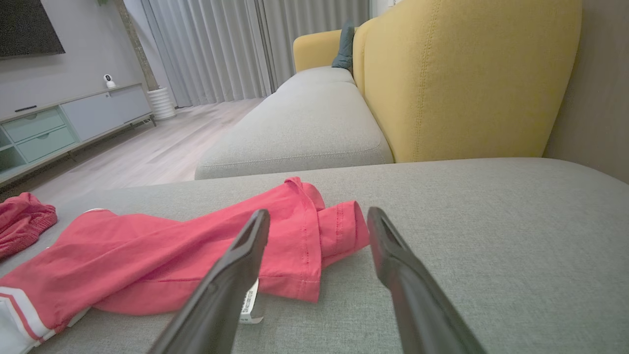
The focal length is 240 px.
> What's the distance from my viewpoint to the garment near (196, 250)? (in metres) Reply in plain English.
It's about 0.239 m away.
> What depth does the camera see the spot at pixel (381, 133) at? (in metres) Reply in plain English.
It's 0.708 m away.
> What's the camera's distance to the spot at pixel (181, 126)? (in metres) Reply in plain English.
It's about 2.723 m away.
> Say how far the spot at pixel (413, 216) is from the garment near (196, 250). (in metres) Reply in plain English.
About 0.244 m apart.
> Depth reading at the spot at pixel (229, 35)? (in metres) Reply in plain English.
I'd say 3.291 m.
